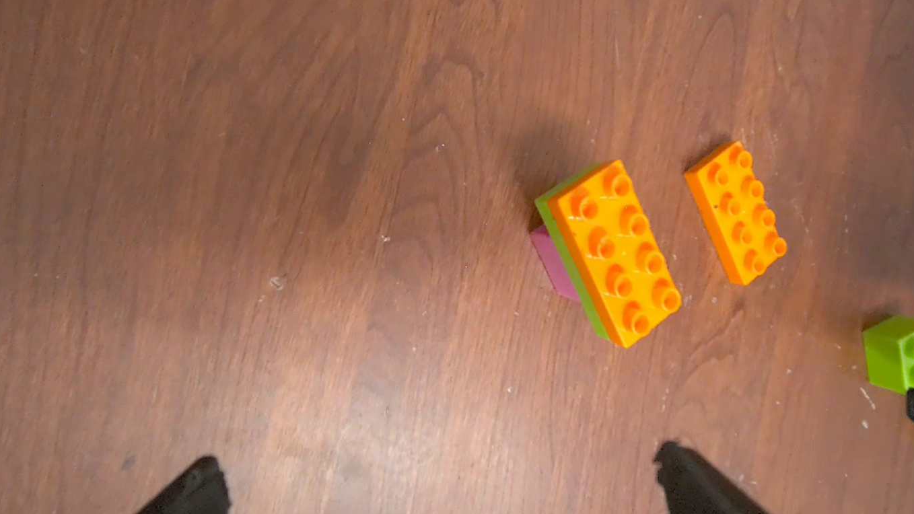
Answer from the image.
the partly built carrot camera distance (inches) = 7
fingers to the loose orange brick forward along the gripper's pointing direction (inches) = 6
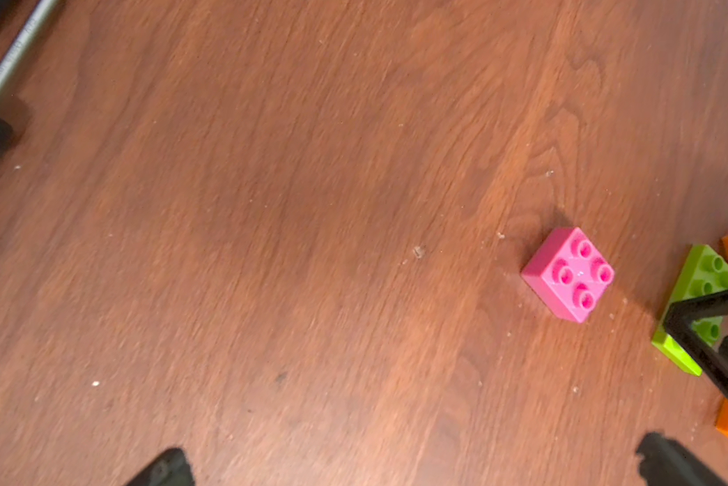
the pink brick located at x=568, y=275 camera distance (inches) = 9
